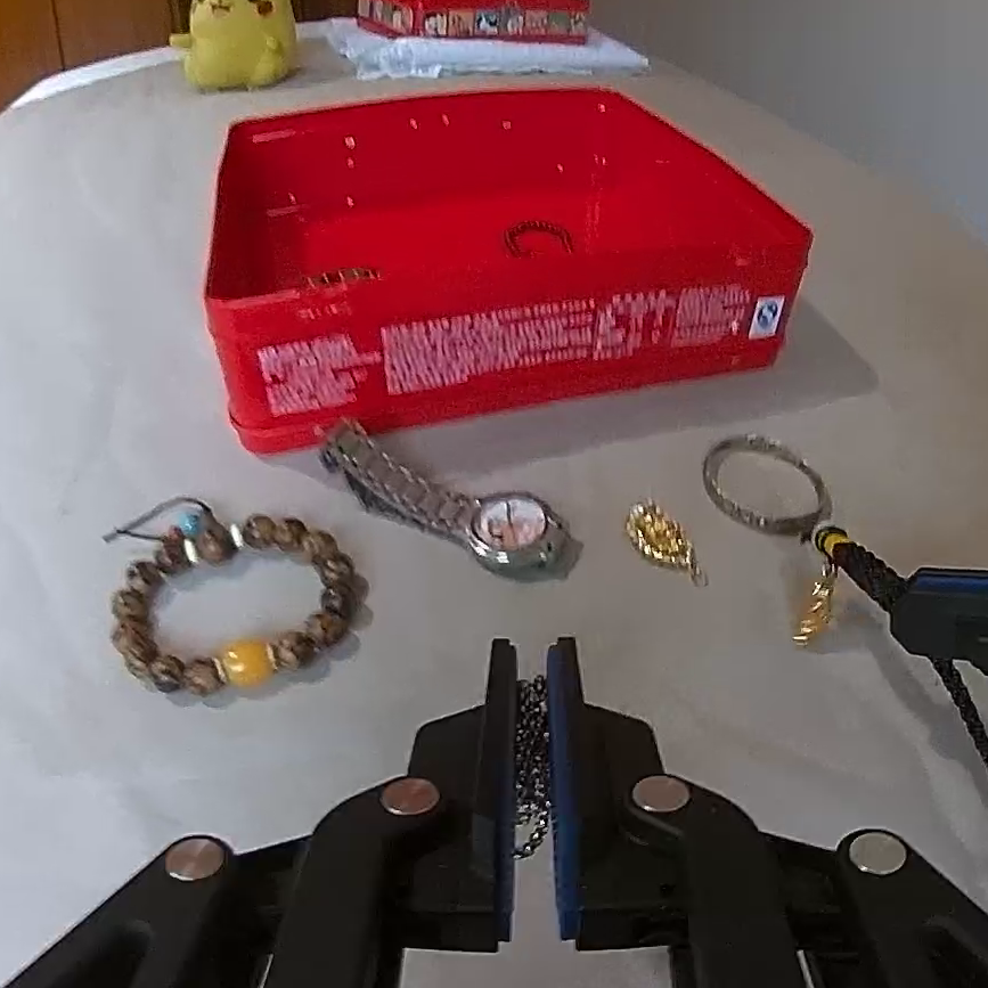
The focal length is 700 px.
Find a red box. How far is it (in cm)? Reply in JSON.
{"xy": [659, 260], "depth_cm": 25.4}
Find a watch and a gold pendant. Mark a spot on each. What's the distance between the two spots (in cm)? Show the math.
Watch: pixel (514, 532), depth ≈ 23.0 cm
Gold pendant: pixel (659, 538), depth ≈ 23.5 cm
Offset in the image plane ≈ 4.9 cm
Depth offset = 23.5 − 23.0 = 0.5 cm
Total distance = √(offset in the image plane² + depth offset²) = √(4.9² + 0.5²) = 4.9 cm
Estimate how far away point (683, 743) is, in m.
0.19
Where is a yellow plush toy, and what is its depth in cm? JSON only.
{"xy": [242, 24], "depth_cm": 57.4}
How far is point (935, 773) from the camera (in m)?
0.18
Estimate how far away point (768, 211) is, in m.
0.30
